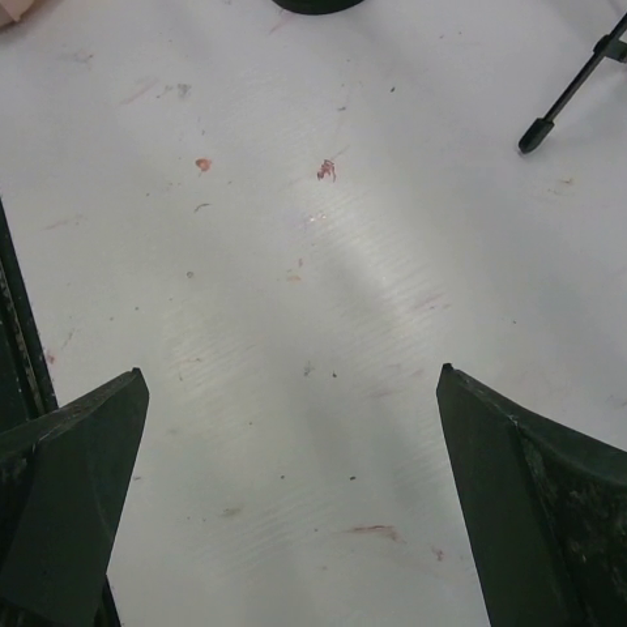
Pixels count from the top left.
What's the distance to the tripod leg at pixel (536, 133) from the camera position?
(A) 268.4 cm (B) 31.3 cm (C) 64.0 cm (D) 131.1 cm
B
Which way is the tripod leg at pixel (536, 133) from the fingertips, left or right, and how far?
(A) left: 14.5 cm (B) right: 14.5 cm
B
